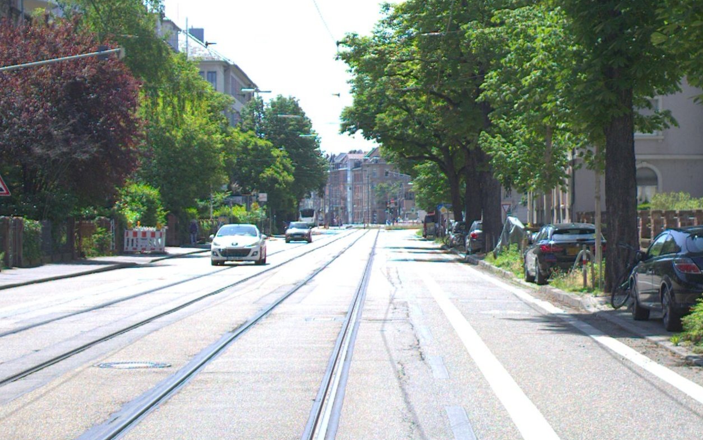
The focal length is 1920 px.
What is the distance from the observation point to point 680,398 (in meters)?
17.3

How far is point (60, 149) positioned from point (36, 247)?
23.5 feet

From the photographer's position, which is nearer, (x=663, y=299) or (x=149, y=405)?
(x=149, y=405)

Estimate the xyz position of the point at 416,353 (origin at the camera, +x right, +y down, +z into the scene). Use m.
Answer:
(0.76, 1.53, 22.24)

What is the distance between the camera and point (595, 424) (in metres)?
14.9

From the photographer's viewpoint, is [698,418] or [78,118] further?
[78,118]

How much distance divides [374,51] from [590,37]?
142 feet

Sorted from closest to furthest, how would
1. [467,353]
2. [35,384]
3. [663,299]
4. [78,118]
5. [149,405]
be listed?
[149,405] < [35,384] < [467,353] < [663,299] < [78,118]

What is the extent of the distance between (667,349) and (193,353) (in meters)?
6.15

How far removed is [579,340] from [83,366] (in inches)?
308

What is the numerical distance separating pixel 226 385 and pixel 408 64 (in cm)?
5880

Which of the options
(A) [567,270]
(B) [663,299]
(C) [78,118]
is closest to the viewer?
(B) [663,299]

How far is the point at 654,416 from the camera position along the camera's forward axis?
15.6 m

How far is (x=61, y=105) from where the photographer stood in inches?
2640

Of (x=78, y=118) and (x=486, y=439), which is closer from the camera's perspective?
(x=486, y=439)

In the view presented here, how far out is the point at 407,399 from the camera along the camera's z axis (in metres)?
16.6

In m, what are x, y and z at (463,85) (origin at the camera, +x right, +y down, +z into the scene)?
(4.37, -5.21, 74.93)

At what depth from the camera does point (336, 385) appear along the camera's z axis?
18.0 m

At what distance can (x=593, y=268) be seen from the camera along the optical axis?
138ft

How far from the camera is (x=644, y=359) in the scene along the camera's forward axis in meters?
21.9

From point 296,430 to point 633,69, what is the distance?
2015 centimetres

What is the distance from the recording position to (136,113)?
227ft

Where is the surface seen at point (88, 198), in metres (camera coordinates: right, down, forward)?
(-9.29, -0.75, 68.26)
